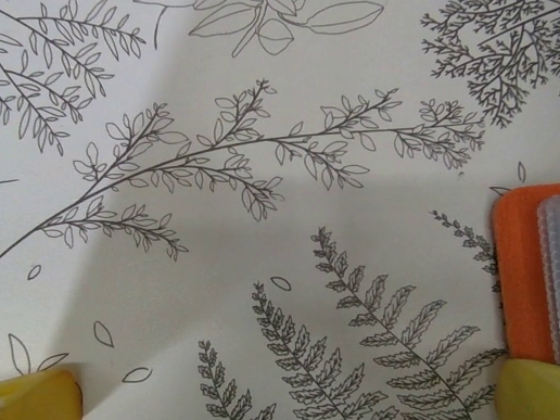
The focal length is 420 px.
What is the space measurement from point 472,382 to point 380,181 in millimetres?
52

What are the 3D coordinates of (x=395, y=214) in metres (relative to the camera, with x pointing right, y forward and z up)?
(0.028, 0.103, -0.001)

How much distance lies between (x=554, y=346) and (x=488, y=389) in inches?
0.68

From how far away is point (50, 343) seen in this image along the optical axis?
95 millimetres

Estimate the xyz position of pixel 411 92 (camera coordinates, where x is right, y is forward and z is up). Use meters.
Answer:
(0.033, 0.109, 0.030)

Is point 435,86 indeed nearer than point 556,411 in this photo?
No

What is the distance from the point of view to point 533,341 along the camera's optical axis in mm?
91

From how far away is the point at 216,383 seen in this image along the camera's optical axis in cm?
9.5

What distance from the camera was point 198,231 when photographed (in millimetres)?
101

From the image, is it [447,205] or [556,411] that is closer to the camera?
[556,411]

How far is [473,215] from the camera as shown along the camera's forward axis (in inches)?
4.06

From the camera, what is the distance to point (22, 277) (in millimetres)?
98

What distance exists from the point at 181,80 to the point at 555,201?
3.63 inches

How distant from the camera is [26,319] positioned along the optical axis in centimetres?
9.6

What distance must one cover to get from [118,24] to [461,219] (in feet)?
0.33

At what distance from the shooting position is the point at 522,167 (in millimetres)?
106

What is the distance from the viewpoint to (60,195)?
10.2cm

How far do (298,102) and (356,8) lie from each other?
3.0cm

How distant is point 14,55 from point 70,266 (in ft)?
0.18

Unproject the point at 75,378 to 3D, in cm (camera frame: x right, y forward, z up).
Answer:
(-4.7, 9.4, -3.8)

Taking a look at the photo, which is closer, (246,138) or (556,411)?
(556,411)
